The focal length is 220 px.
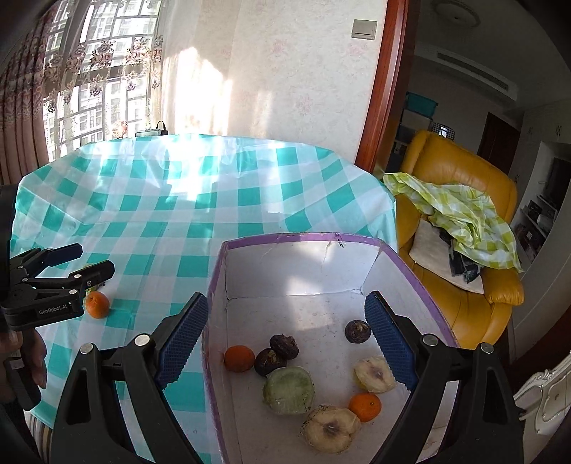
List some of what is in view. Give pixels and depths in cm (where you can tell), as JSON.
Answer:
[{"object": "orange", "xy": [97, 304]}, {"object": "table", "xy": [178, 200], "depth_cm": 52.8}, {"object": "yellow leather armchair", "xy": [458, 314], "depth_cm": 63.5}, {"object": "purple box", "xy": [286, 238], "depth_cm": 29.3}, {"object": "green fruit", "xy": [289, 390], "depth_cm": 20.1}]

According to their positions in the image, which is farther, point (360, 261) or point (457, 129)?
point (457, 129)

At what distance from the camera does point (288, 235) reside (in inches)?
11.53

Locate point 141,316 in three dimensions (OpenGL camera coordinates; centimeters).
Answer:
(-22.2, -12.1, -26.5)

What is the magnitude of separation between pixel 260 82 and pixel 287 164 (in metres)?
0.567

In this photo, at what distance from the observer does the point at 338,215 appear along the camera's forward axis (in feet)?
1.380

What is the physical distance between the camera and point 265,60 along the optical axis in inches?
29.37

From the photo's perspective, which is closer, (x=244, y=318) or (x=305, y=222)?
(x=244, y=318)

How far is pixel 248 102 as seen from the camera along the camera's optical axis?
0.905m

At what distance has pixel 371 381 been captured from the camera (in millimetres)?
215

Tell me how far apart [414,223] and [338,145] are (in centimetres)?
54.8

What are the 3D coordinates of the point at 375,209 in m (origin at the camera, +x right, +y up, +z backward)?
(0.158, 0.049, -0.368)

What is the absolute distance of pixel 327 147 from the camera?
0.780 m

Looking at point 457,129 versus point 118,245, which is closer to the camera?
point 118,245

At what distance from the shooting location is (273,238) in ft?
0.942

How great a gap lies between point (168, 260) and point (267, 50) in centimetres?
95.1

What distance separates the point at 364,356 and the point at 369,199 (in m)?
0.269

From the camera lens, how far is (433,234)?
936 mm
